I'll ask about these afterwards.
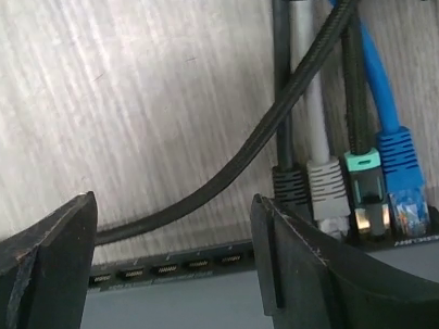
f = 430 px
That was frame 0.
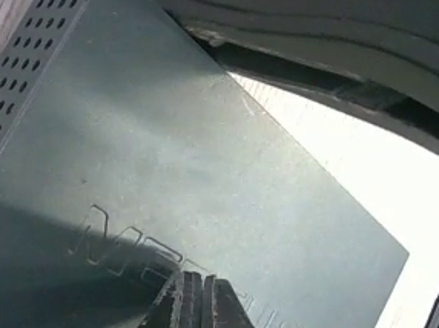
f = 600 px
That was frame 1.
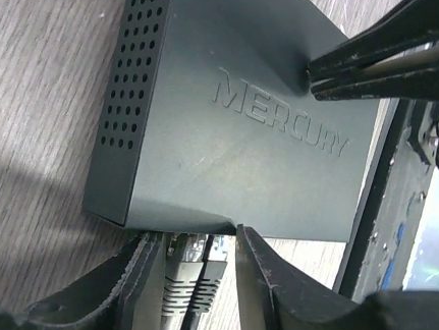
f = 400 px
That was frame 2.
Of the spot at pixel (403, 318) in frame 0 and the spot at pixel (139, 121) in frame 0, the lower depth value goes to the spot at pixel (403, 318) in frame 0.
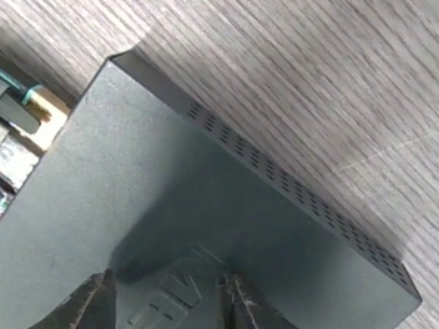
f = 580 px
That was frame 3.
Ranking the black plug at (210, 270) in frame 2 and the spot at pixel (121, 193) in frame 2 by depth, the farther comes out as the black plug at (210, 270) in frame 2.
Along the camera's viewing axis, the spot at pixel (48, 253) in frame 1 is 12.3 cm out.
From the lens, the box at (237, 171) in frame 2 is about 14.6 cm away.
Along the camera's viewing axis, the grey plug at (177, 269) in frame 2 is 14.4 cm out.
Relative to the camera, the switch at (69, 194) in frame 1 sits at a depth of 12.4 cm.
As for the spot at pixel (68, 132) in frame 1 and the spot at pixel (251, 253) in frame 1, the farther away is the spot at pixel (251, 253) in frame 1.
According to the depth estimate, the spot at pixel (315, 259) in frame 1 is 18.6 cm from the camera.
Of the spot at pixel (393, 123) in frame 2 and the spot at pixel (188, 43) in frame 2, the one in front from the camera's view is the spot at pixel (188, 43) in frame 2.
